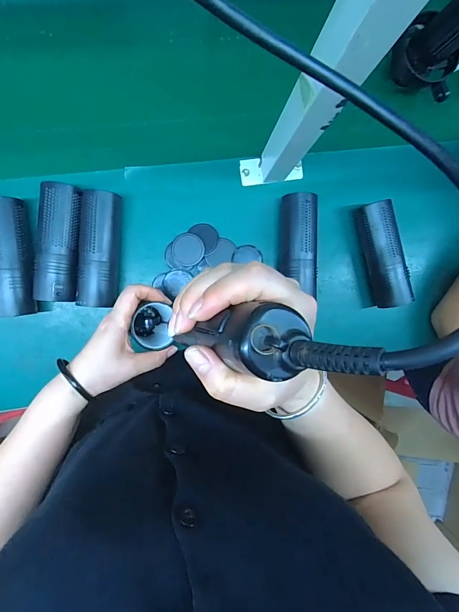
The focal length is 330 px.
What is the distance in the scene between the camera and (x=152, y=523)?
0.179m

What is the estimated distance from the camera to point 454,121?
2.071ft

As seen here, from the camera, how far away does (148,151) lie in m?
0.579

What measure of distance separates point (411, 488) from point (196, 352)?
276 mm

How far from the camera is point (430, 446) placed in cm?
138.0

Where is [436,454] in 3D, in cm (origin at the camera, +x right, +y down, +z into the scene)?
(84.6, 60.6, 135.6)

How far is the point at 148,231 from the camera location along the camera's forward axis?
524 millimetres

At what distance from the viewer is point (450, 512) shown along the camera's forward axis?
4.556 feet

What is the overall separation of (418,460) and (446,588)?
1402 mm

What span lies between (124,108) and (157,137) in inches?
2.56

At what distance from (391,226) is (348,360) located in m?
0.434

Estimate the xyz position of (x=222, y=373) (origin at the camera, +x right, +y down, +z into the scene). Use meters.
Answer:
(-0.004, 0.036, 0.175)

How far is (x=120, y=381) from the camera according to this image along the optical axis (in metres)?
0.343

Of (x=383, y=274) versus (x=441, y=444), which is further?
(x=441, y=444)

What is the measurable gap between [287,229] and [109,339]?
0.301m

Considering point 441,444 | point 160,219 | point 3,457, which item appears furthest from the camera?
point 441,444

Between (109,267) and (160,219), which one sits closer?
(109,267)

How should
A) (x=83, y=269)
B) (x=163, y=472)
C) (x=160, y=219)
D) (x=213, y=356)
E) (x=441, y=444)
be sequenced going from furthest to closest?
(x=441, y=444)
(x=160, y=219)
(x=83, y=269)
(x=163, y=472)
(x=213, y=356)

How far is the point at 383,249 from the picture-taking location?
0.493 meters

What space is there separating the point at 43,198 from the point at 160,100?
0.255 metres

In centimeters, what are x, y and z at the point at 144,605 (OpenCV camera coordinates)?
(-3.9, 13.9, 15.4)

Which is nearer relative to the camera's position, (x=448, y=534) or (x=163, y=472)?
(x=163, y=472)

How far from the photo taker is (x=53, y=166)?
0.571 metres
